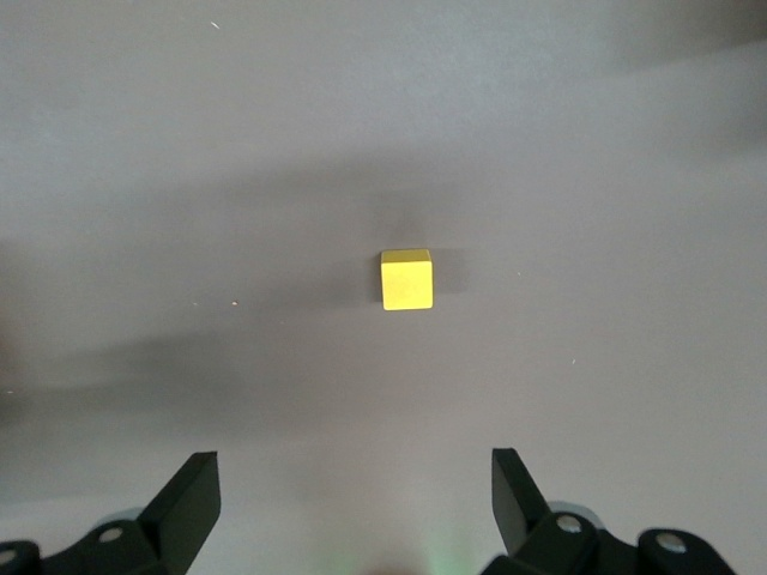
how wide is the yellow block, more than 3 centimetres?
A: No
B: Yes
B
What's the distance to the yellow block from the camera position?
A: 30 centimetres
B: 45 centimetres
B
